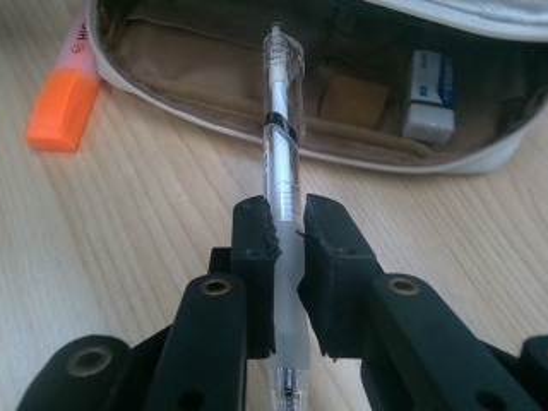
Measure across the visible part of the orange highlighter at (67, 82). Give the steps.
Physical size ≈ 2.6 cm
Opposite edges: (48, 75), (97, 95)
Apparent size = sqrt((97 - 48)^2 + (95 - 75)^2) = 53 px
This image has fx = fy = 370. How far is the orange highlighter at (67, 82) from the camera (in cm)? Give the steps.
Distance = focal length * physical size / apparent size = 370 * 2.6 / 53 = 18.2 cm
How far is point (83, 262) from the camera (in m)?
0.157
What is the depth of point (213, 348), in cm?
4.9
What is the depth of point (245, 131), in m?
0.171
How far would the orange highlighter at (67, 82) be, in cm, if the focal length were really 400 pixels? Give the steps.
Distance = focal length * physical size / apparent size = 400 * 2.6 / 53 = 19.6 cm
